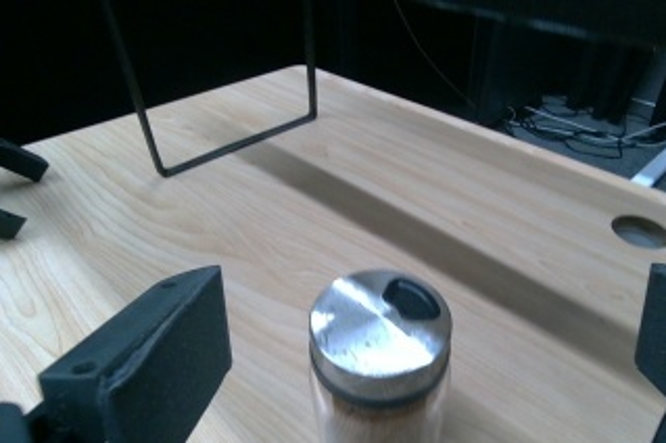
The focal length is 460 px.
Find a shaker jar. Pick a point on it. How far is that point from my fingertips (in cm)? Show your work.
Where the fingertips would meet: at (425, 277), depth ~ 11.2 cm
Shaker jar: at (378, 314), depth ~ 16.4 cm
Forward = object depth - fingertip depth = 16.4 - 11.2 = 5.2 cm
Right of the fingertips ~ -1.3 cm
Down from the fingertips ~ 1.6 cm
Total distance = sqrt(forward**2 + right**2 + down**2) = sqrt(5.2**2 + (-1.3)**2 + 1.6**2) = 5.6 cm
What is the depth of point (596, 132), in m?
2.123
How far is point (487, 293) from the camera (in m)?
0.322
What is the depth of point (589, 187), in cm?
44.0
